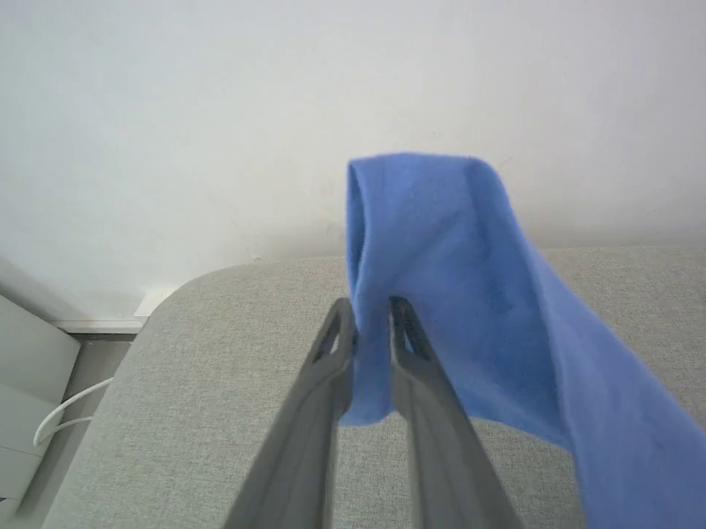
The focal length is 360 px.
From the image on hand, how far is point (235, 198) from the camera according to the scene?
45.3 cm

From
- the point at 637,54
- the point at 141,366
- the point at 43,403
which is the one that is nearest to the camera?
the point at 637,54

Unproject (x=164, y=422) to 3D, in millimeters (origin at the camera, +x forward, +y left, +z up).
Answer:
(265, 132, -111)

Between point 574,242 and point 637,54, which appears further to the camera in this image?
point 574,242

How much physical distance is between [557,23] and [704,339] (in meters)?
0.24

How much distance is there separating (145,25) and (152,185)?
202 mm

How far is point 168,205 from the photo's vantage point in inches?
19.25

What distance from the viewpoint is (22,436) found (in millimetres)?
669

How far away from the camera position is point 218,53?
313 mm

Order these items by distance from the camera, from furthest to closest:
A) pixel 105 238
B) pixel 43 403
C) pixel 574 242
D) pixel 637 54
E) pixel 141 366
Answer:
pixel 43 403 > pixel 105 238 > pixel 574 242 > pixel 141 366 > pixel 637 54

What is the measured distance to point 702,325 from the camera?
21.5 cm

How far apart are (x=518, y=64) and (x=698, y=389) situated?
9.89 inches

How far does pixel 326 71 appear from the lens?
0.998 ft

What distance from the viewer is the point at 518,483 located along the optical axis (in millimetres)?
180

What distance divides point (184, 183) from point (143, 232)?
0.15m

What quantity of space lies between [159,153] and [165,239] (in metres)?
0.17

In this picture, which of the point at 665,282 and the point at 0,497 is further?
the point at 0,497

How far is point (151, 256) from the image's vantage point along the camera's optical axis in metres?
0.60

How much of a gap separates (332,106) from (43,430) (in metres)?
0.82

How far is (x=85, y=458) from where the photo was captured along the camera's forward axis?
0.883 ft

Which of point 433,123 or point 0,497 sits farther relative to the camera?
point 0,497

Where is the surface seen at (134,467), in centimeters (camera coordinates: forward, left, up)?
(24.7, 14.3, -13.4)

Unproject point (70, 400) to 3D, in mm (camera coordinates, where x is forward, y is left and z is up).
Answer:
(730, 544, -262)
